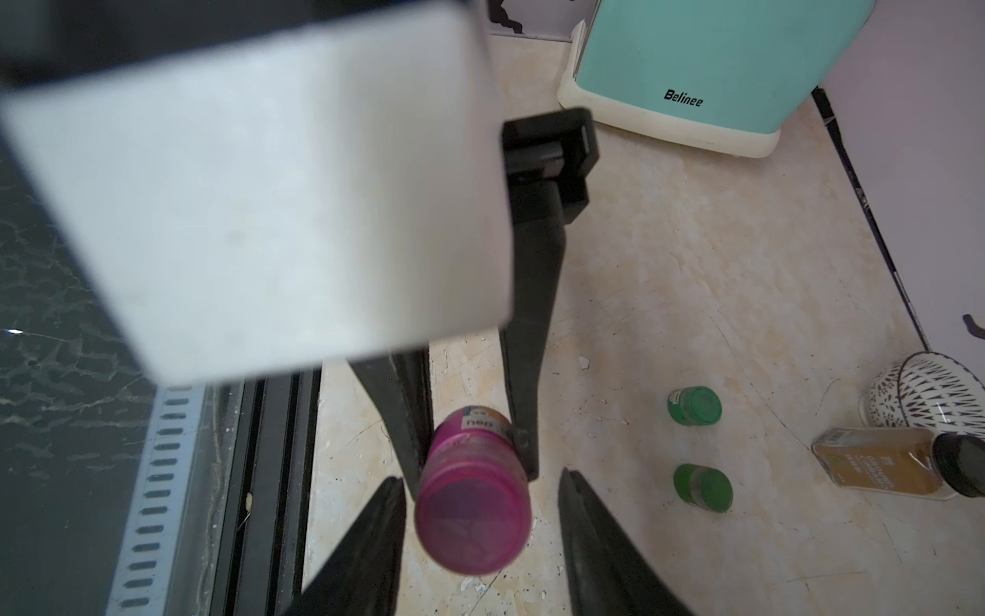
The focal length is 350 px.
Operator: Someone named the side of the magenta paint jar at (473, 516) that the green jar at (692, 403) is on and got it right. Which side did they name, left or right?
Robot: right
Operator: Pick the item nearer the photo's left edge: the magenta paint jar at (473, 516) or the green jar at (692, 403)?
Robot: the magenta paint jar
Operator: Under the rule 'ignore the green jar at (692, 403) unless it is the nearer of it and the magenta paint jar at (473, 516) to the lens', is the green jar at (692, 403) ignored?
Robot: yes
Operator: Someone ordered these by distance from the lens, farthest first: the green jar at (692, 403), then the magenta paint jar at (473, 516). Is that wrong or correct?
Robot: correct
